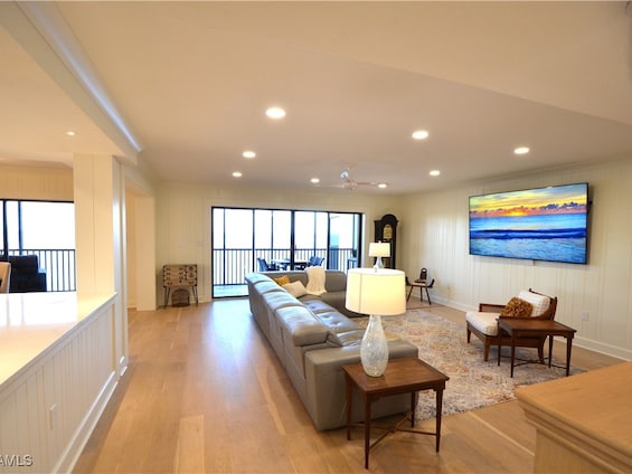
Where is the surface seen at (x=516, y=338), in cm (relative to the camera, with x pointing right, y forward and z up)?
(215, 322, -108)

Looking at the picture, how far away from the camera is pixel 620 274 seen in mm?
3684

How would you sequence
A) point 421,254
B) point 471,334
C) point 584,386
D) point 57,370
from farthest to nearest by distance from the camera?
point 421,254 → point 471,334 → point 57,370 → point 584,386

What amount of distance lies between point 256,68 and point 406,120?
1331 millimetres

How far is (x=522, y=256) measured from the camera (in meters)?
4.59

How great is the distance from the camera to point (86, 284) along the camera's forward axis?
272 centimetres

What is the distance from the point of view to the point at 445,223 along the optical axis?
6273 mm

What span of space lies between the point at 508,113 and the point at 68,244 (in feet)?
23.1

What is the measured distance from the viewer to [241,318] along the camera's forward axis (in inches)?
200

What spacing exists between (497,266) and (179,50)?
18.0 ft

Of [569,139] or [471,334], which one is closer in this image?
[569,139]

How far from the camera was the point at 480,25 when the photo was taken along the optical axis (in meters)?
1.09

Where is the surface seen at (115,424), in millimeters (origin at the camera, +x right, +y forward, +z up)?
(-1520, 2248, -1420)

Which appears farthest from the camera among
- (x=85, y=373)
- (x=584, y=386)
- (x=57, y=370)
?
(x=85, y=373)

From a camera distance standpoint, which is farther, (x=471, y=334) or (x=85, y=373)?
(x=471, y=334)

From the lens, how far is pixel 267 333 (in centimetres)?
385

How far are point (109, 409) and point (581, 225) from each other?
18.3 feet

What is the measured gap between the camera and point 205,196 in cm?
612

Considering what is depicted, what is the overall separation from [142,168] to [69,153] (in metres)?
1.30

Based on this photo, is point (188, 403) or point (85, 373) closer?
point (85, 373)

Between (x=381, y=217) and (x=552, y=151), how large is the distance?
4.22m

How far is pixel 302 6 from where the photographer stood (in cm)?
101

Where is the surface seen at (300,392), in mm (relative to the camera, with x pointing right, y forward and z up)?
(-136, 2551, -1333)
